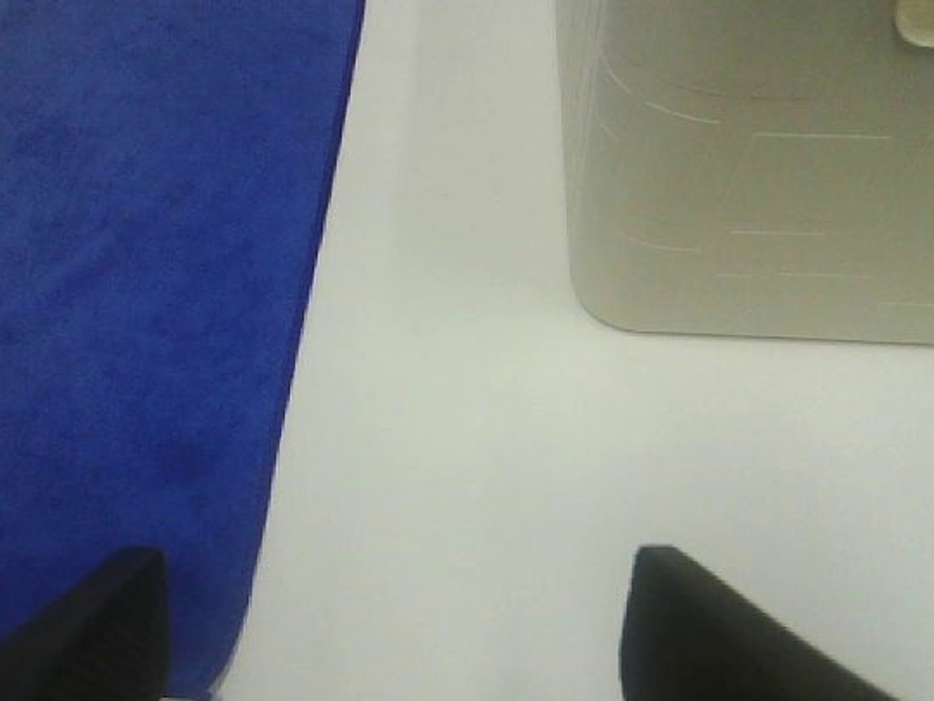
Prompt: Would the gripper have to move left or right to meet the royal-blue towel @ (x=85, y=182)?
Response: left

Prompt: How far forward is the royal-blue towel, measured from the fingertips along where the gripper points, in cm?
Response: 36.7 centimetres

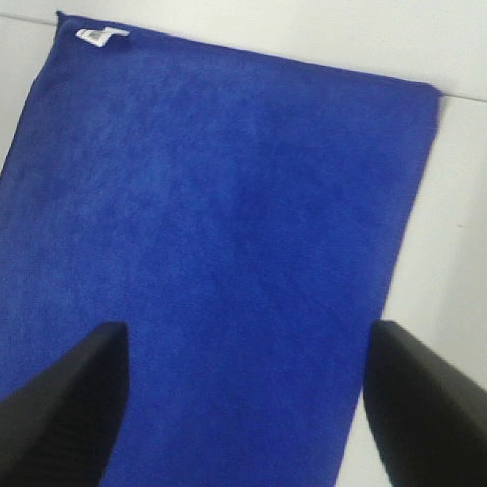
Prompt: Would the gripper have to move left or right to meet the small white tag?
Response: left

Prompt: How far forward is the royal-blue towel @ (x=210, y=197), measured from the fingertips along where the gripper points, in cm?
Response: 26.6 centimetres

